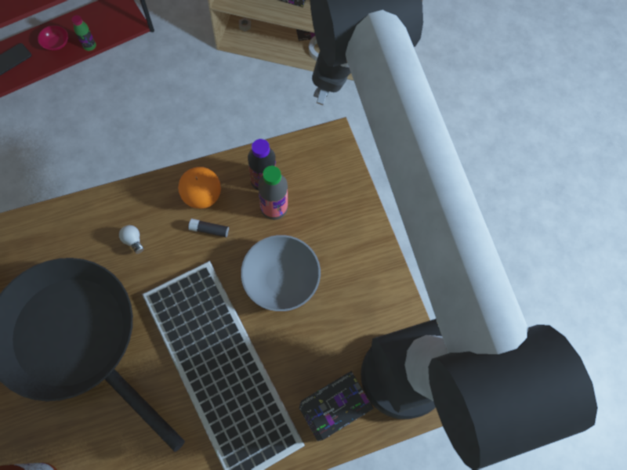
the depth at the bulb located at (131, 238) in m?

1.031

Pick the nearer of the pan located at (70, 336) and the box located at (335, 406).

box

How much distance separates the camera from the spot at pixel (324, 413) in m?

0.818

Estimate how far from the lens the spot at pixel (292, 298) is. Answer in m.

1.026

